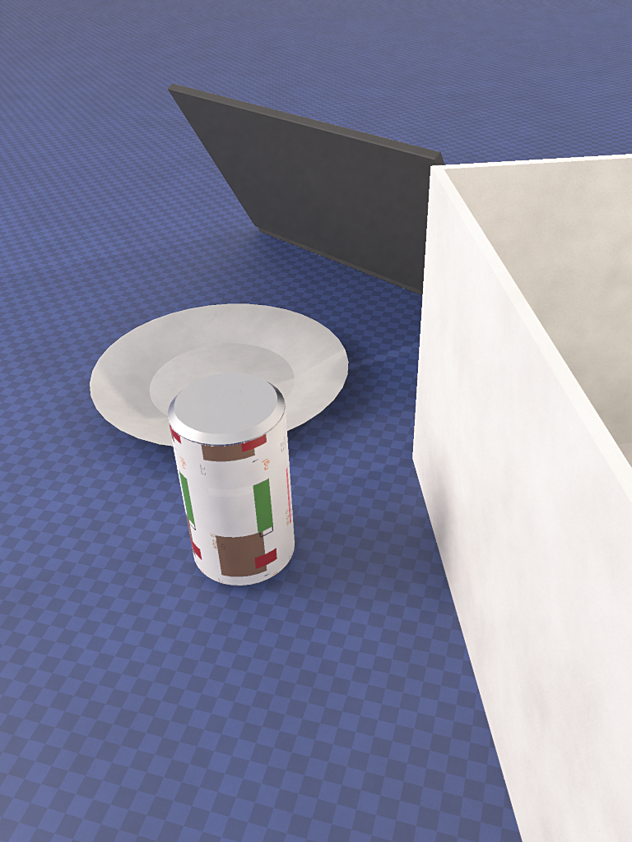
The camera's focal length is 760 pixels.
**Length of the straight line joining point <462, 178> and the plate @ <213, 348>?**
~321 millimetres.

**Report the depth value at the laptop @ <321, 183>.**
~706 millimetres.

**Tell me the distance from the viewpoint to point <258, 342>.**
~697 millimetres.

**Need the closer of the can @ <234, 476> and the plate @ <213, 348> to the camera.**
The can.

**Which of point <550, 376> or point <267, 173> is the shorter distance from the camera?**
Point <550, 376>.

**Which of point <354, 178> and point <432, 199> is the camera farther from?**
Point <354, 178>.

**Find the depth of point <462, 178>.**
~436 millimetres.

